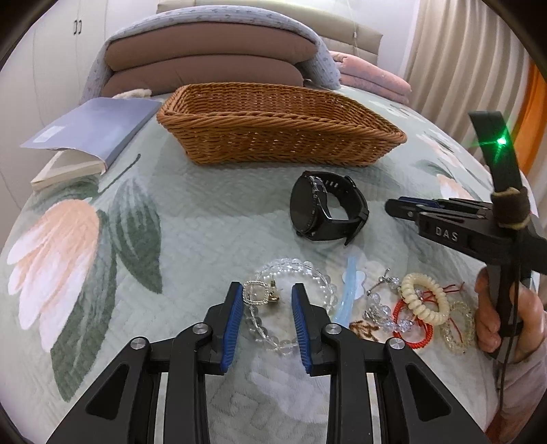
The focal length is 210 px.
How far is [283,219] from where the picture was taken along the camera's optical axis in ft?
0.57

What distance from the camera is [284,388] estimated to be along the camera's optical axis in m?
0.09

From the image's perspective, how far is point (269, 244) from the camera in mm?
155

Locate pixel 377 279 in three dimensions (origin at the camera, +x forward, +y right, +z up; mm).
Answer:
(145, 84, -35)

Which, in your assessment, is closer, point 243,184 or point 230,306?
point 230,306

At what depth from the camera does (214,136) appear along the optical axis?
168 mm

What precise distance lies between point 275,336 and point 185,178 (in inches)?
6.49

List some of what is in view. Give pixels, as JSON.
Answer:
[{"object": "clear bead bracelet", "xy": [307, 273]}]

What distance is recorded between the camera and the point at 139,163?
0.674 ft

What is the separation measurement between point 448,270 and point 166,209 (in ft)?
0.92

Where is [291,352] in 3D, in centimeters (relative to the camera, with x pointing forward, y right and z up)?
(10.7, 1.2, -6.8)

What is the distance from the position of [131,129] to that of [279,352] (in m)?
0.34

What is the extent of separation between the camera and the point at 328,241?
0.16 meters

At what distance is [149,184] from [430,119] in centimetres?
221.6

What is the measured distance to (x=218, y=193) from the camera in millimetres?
185

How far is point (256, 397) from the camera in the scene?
0.288ft

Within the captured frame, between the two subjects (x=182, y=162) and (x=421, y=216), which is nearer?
(x=421, y=216)

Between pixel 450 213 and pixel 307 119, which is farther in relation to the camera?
pixel 307 119
